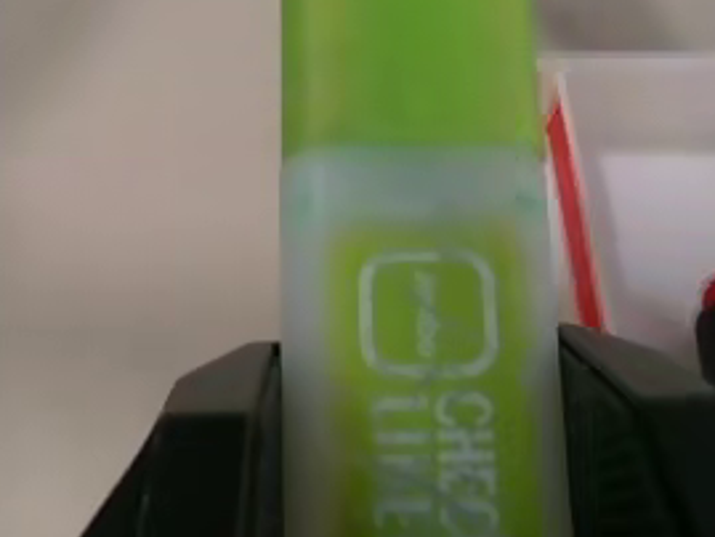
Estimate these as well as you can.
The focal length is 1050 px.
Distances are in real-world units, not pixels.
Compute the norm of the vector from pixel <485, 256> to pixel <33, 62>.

12.3 centimeters.

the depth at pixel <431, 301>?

8.7 centimeters.

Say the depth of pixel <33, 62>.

18.4 centimeters.

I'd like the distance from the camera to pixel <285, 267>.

9.3 centimeters.

